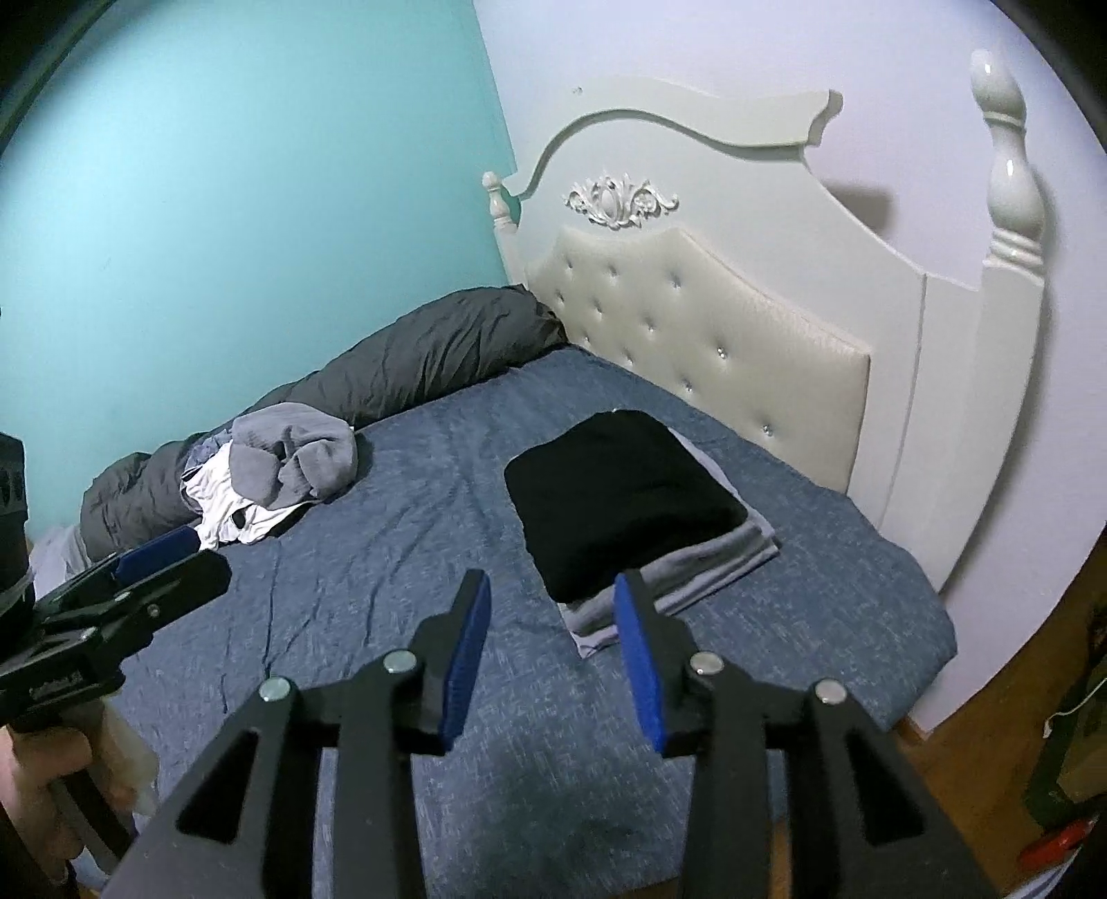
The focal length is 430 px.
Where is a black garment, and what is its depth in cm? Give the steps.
Pixel: (613, 494)
Edges: (525, 537), (693, 458)
Size in the image = √((693 - 525)² + (537 - 458)²) = 186 px
True size ≈ 22.1 cm
Distance from the camera = focal length × true size / size in the image = 430 × 22.1 / 186 = 51.1 cm
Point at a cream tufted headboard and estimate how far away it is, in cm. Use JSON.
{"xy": [685, 245], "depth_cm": 57.2}
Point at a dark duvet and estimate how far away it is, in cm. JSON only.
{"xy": [551, 797], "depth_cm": 32.9}
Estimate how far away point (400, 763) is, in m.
0.057
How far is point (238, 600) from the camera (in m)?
0.652
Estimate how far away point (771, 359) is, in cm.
52.4
